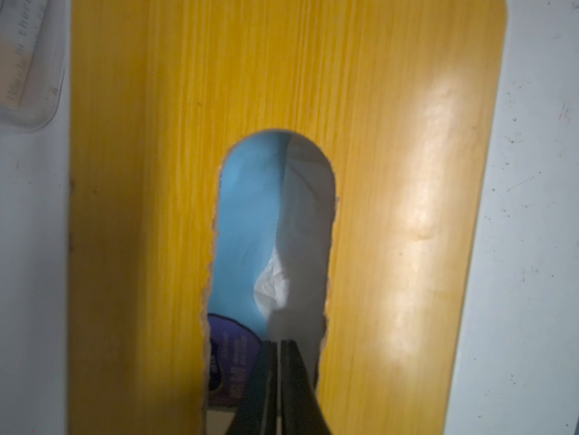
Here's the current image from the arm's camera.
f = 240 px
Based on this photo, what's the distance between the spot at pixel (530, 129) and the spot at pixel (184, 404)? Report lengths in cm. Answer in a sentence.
The distance separating the spot at pixel (530, 129) and the spot at pixel (184, 404) is roughly 25.1 cm.

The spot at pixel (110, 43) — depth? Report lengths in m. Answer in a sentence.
In camera coordinates, the spot at pixel (110, 43) has a depth of 0.073 m.

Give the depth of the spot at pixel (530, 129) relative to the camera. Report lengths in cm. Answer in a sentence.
The spot at pixel (530, 129) is at a depth of 17.5 cm.

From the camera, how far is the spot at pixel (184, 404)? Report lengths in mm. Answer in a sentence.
Relative to the camera, the spot at pixel (184, 404) sits at a depth of 81 mm.

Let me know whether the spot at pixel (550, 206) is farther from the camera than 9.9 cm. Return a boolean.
True

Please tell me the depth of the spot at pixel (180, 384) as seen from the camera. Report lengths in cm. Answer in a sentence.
Relative to the camera, the spot at pixel (180, 384) sits at a depth of 8.0 cm.

